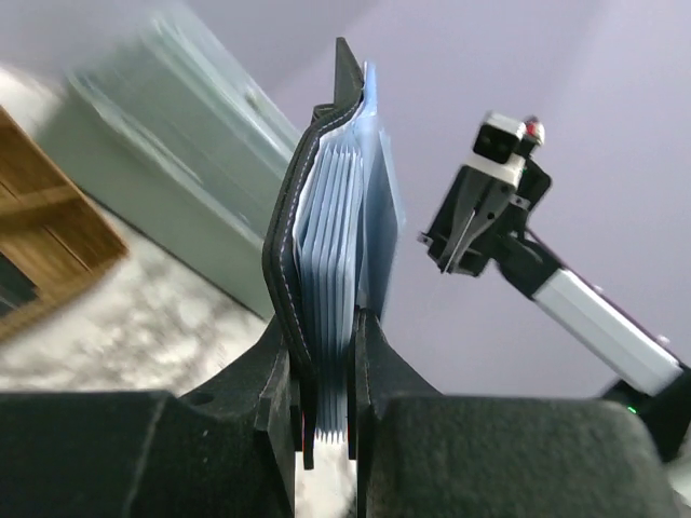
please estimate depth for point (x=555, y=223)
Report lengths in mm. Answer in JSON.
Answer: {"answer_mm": 793}
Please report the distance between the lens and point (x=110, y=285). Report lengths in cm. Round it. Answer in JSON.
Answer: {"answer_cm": 46}
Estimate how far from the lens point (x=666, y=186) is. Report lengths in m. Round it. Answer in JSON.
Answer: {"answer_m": 0.74}
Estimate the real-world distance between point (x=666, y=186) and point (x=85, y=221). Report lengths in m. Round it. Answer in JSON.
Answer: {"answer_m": 0.89}
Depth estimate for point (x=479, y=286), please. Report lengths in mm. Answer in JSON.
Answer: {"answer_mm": 856}
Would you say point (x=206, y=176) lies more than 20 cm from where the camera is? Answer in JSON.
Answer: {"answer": true}
